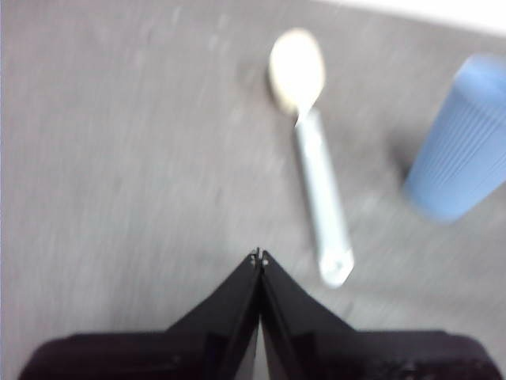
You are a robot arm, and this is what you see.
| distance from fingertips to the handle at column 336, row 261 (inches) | 5.5 |
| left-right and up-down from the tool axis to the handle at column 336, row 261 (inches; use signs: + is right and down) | (2.1, 2.5) |
